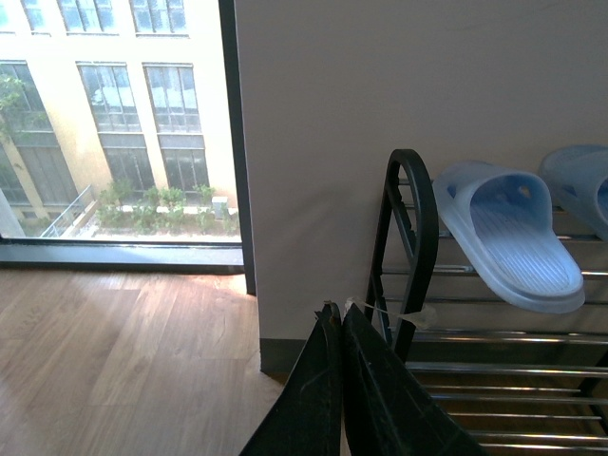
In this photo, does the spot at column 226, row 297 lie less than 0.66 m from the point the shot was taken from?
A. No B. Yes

A. No

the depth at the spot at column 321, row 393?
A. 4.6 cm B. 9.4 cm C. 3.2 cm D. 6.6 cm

D. 6.6 cm

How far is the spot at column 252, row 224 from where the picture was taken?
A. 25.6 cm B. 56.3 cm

B. 56.3 cm

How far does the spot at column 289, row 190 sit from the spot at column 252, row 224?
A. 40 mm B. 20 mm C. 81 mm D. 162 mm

C. 81 mm

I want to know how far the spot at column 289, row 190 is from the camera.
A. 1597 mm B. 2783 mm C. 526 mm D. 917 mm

C. 526 mm

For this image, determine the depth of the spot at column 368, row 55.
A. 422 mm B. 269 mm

A. 422 mm

